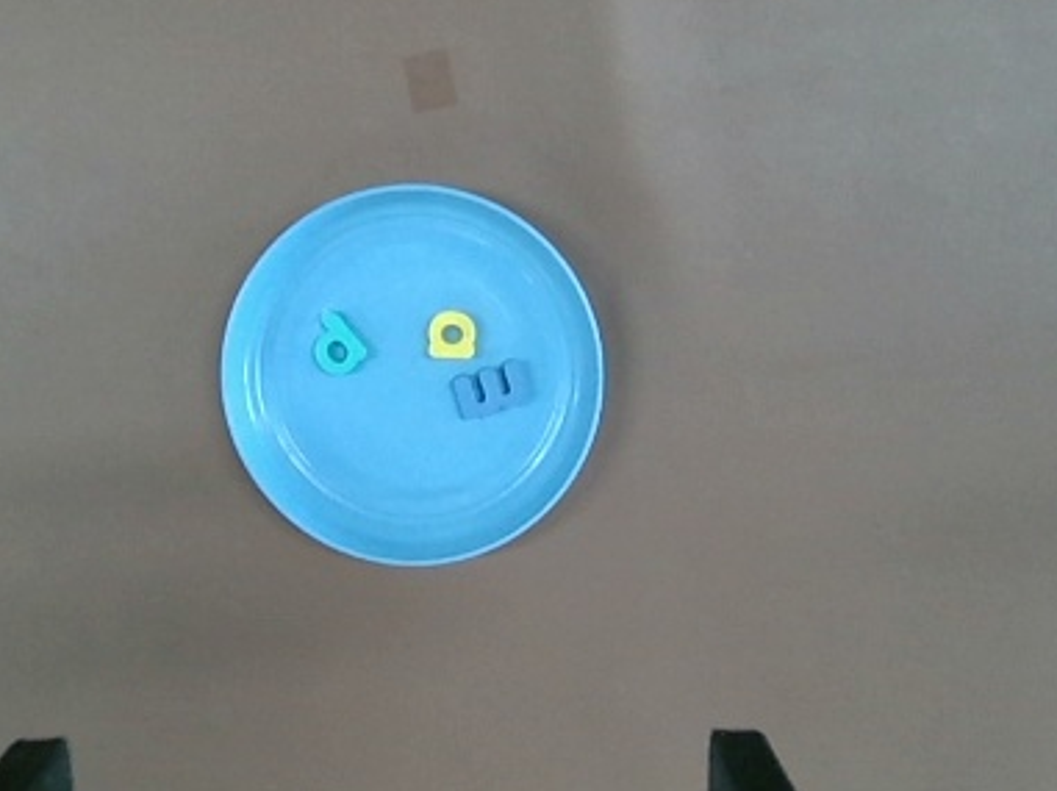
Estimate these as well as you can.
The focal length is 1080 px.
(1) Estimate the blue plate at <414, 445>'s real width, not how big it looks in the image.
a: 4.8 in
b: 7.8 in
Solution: b: 7.8 in
